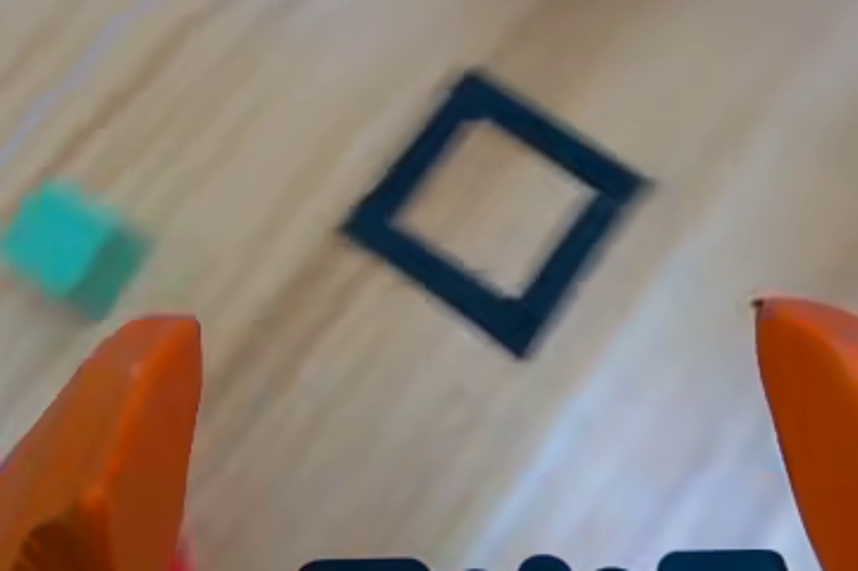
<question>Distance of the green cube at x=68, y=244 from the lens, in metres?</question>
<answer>Around 0.385 metres.</answer>
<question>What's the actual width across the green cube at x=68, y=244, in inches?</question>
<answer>Approximately 2.1 inches.</answer>
